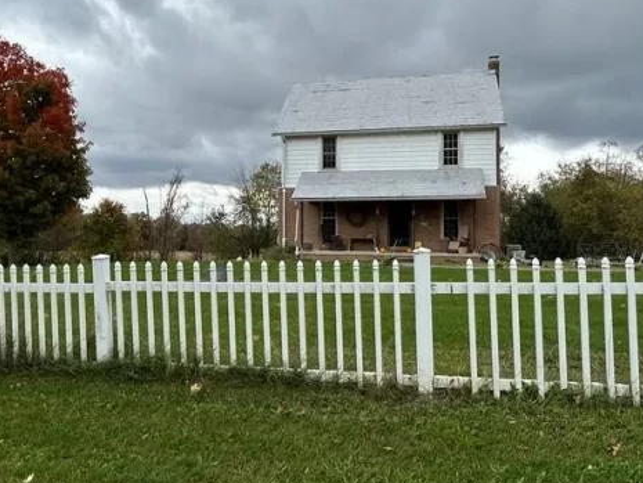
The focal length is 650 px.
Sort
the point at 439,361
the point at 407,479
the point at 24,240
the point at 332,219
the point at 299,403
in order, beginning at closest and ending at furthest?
the point at 407,479
the point at 299,403
the point at 439,361
the point at 24,240
the point at 332,219

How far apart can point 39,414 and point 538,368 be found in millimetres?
3648

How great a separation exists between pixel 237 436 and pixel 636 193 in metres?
27.0

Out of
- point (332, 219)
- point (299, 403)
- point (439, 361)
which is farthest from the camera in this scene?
point (332, 219)

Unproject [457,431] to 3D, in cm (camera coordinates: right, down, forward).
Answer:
(83, 120, 433)

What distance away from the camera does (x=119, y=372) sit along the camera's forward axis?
18.1 feet

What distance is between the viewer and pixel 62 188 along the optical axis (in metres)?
21.6

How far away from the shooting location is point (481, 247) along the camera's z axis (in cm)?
2594

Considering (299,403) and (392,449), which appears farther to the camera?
(299,403)

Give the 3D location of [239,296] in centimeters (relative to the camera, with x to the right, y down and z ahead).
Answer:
(-155, 102, 1196)

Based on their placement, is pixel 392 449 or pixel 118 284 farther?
pixel 118 284

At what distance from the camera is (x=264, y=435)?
4236mm

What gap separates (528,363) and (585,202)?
75.5ft

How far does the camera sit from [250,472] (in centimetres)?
364

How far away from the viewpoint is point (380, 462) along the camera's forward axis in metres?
3.81

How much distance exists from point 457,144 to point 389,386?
2263 centimetres

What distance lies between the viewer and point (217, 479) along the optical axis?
3545 mm

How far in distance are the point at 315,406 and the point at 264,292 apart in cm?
103

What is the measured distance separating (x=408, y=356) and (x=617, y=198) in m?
23.6

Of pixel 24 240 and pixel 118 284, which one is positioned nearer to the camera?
pixel 118 284

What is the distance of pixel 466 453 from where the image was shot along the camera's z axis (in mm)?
3970

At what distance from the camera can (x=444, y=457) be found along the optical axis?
3904 millimetres

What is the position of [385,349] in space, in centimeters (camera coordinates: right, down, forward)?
(60, 107, 664)
